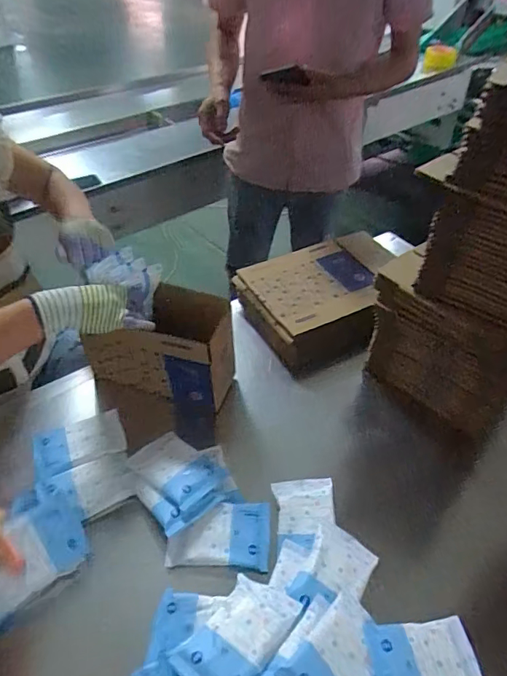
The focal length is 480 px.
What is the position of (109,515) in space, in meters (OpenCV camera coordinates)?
(-0.204, 0.251, 0.682)

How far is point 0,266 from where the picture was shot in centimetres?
77.2

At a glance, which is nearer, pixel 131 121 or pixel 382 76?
pixel 382 76

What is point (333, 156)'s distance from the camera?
1.309 meters

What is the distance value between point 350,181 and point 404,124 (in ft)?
2.331

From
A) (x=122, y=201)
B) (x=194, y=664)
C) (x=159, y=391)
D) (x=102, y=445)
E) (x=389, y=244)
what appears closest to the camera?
(x=194, y=664)

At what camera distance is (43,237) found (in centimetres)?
98.5

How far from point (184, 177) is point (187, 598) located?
1074mm

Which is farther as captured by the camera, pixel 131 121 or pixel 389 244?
pixel 131 121

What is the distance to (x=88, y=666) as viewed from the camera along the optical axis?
0.653 metres

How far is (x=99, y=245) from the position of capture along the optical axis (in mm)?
744

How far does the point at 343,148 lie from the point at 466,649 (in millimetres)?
1118

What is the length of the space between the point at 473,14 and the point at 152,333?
203.5cm

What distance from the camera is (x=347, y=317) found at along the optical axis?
0.860 meters

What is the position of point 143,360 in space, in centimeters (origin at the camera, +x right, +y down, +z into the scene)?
(-17.6, 3.7, 76.8)

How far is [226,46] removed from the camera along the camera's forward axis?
1090 millimetres

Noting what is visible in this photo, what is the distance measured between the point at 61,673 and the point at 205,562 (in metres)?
0.248

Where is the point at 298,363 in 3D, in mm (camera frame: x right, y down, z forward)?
(83, 46, 890)

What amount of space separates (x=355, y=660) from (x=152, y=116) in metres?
1.402

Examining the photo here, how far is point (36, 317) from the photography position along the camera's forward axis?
25.71 inches

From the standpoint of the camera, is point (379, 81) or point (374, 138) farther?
point (374, 138)

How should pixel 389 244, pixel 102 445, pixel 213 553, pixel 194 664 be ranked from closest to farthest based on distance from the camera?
pixel 194 664, pixel 213 553, pixel 102 445, pixel 389 244

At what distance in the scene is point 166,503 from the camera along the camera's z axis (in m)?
0.653
